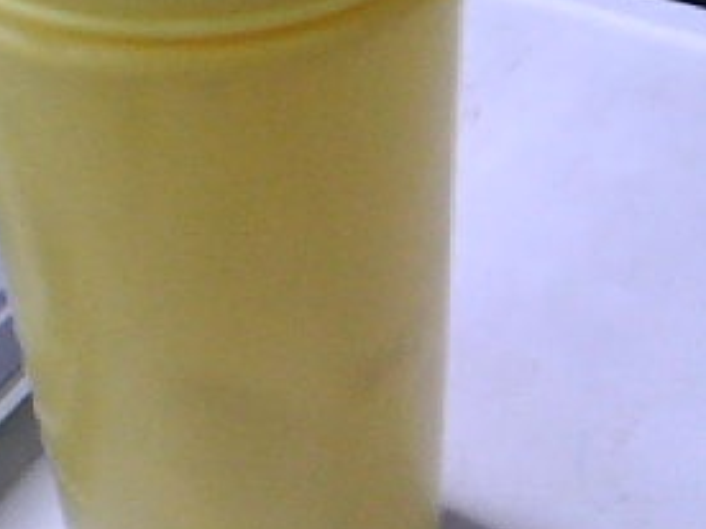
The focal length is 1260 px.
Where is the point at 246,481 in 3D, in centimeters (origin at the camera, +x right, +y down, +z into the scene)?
(-1.4, 2.8, 17.1)

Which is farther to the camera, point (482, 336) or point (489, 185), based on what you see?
point (489, 185)

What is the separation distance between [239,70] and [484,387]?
0.537ft

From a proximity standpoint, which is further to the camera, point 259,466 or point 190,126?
point 259,466

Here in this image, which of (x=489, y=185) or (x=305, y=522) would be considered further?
(x=489, y=185)

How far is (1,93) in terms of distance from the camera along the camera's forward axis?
0.455 feet

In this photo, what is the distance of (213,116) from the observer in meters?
0.130

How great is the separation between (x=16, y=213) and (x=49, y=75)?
0.085 feet

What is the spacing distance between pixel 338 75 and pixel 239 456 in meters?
0.058

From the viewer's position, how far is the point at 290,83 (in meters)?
0.130

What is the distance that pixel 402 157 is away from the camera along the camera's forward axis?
0.148 m

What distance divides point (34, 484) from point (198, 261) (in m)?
0.137

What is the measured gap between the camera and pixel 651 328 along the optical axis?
291 millimetres

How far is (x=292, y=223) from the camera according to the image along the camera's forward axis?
0.463ft

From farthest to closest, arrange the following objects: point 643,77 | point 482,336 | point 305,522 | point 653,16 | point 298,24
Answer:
point 653,16 > point 643,77 > point 482,336 > point 305,522 > point 298,24

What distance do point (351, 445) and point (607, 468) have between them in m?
0.104

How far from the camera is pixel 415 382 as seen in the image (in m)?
0.178

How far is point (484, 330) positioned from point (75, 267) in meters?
0.155

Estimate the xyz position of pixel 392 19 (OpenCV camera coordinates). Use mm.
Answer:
(4, -26, 134)

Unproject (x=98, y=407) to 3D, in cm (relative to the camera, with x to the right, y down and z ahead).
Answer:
(-3.3, 1.8, 16.8)

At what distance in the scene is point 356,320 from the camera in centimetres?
15.7

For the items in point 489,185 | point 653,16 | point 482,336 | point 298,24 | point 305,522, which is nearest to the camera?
point 298,24

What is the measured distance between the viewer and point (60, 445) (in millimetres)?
185
